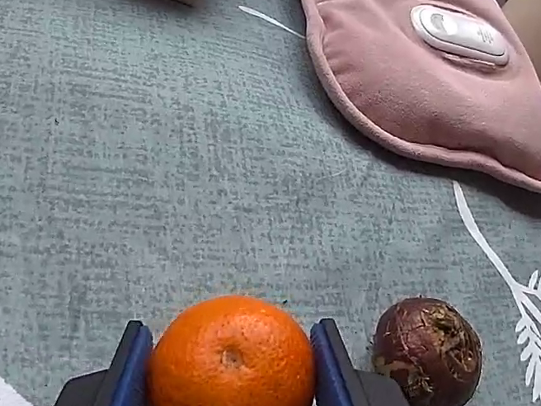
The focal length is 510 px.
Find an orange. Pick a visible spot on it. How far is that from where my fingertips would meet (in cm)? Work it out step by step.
Where the fingertips would meet: pixel (230, 336), depth ~ 13.1 cm
Orange: pixel (233, 361), depth ~ 10.2 cm
Forward = object depth - fingertip depth = 10.2 - 13.1 = -2.9 cm
Right of the fingertips ~ 0.1 cm
Down from the fingertips ~ -0.2 cm
Distance = sqrt(forward**2 + right**2 + down**2) = sqrt((-2.9)**2 + 0.1**2 + (-0.2)**2) = 2.9 cm
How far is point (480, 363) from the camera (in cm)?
14.7
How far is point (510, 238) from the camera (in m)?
0.21
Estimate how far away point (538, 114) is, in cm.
23.3
